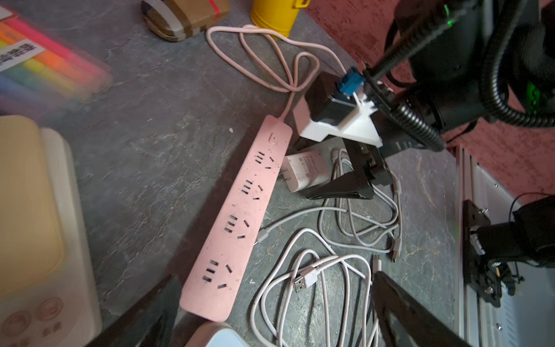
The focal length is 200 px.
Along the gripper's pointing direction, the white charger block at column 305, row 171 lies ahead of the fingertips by 6.9 in.
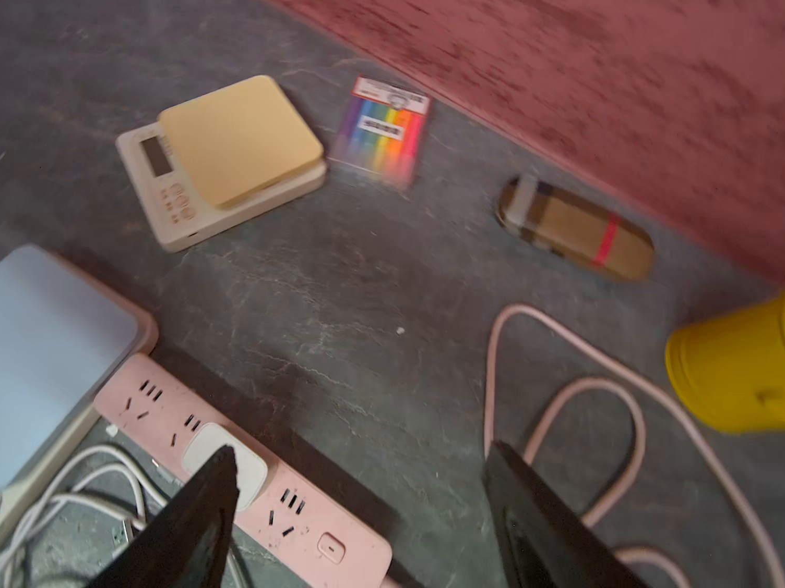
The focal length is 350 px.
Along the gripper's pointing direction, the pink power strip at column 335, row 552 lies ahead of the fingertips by 2.6 in.
